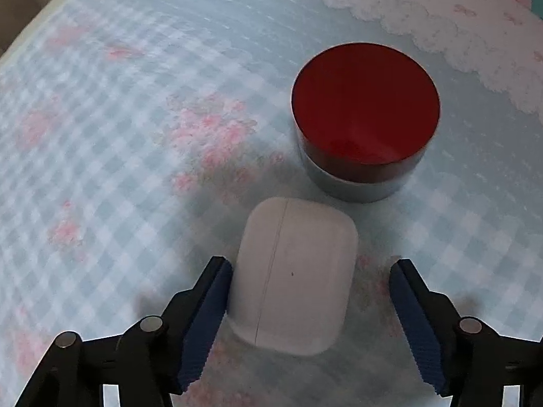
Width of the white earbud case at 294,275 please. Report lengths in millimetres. Approximately 45 millimetres.
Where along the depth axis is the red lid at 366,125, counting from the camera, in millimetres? Approximately 110 millimetres.
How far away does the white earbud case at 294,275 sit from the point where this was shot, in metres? Approximately 0.112 metres.
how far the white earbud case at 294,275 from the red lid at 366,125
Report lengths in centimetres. Approximately 6.0 centimetres.
